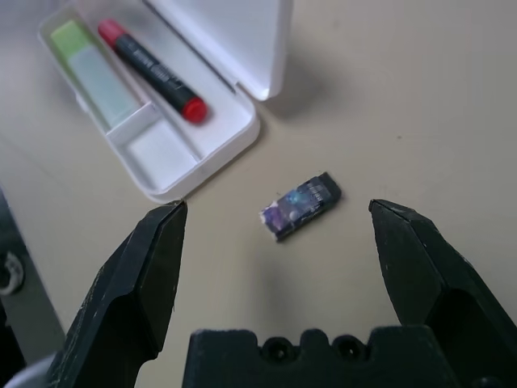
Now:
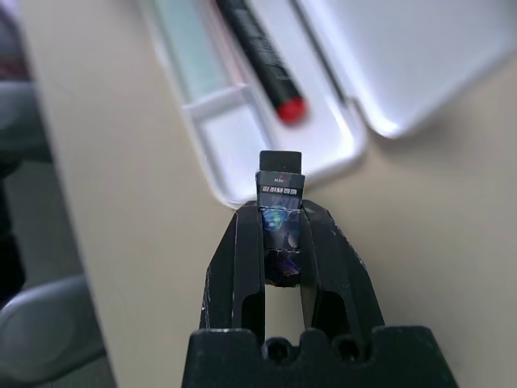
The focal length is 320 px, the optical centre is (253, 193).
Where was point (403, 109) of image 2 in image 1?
[267, 72]
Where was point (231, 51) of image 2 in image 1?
[138, 84]
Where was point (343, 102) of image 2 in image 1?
[233, 90]
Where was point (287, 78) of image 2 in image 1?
[181, 86]
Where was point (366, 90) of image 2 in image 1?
[244, 72]
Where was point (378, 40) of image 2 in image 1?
[234, 31]
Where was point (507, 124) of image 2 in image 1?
[373, 66]
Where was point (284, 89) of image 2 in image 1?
[183, 95]
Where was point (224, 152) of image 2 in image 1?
[149, 161]
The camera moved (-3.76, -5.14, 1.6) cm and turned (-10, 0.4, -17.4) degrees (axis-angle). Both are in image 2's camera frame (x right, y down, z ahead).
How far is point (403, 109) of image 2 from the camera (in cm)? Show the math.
Same point in image 1: (267, 72)
Lens distortion: small
With the camera's turn undone = (267, 72) rotated by (10, -0.4, 17.4) degrees = (313, 15)
Disparity in y = 15 − 109 = -94 px
Pixels from centre = 15 − 193 = -178 px
Depth = (focal length × move down − pixels from centre × move ahead) ÷ disparity = (320 × (-5.14) − (-178) × 1.6) ÷ (-94) = (-1644.8 − (-284.8)) ÷ (-94) = -1360 ÷ (-94) = 14.5 cm
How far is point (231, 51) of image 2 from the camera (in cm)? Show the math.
Same point in image 1: (138, 84)
Lens distortion: small
With the camera's turn undone = (138, 84) rotated by (10, -0.4, 17.4) degrees = (175, -16)
Disparity in y = -16 − 51 = -67 px
Pixels from centre = -16 − 193 = -209 px
Depth = (focal length × move down − pixels from centre × move ahead) ÷ disparity = (320 × (-5.14) − (-209) × 1.6) ÷ (-67) = (-1644.8 − (-334.4)) ÷ (-67) = -1310.4 ÷ (-67) = 19.6 cm
